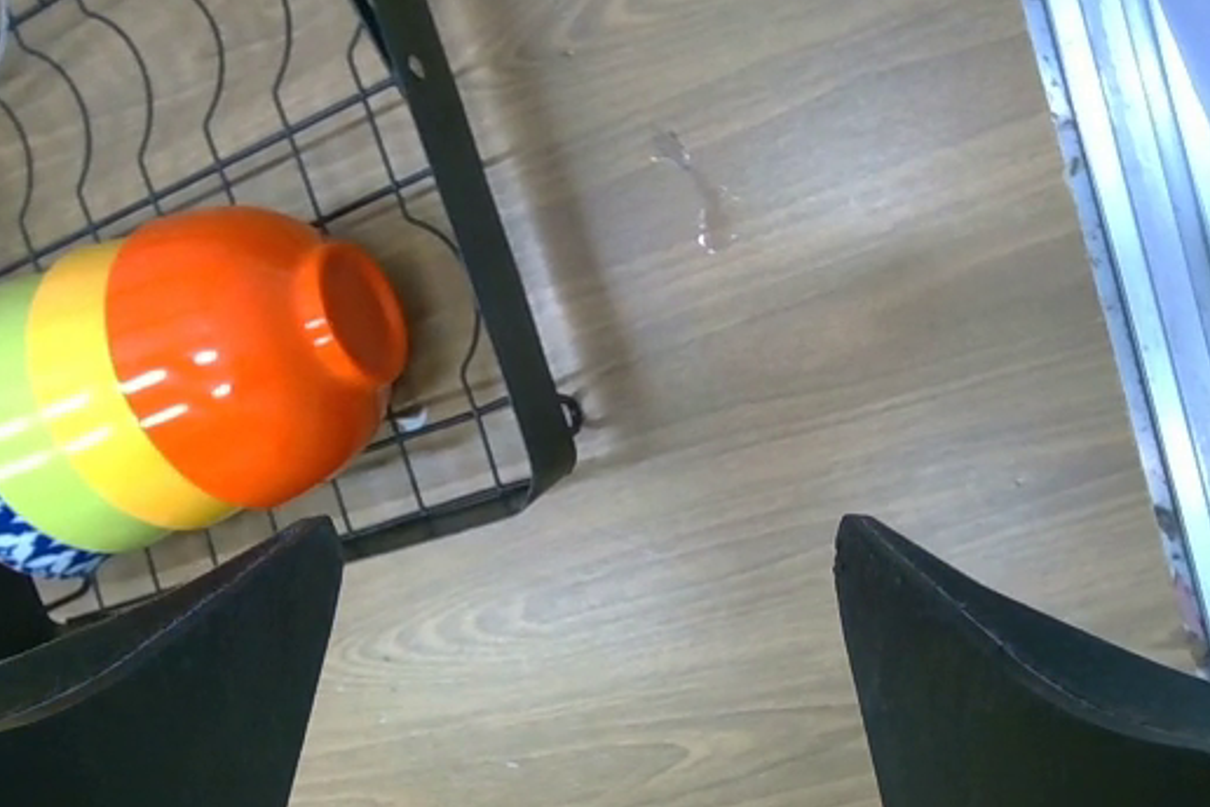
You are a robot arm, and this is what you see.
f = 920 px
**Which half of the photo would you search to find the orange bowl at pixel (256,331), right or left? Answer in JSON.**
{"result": "left"}

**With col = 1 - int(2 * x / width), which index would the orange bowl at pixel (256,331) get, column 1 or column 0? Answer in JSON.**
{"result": "column 1"}

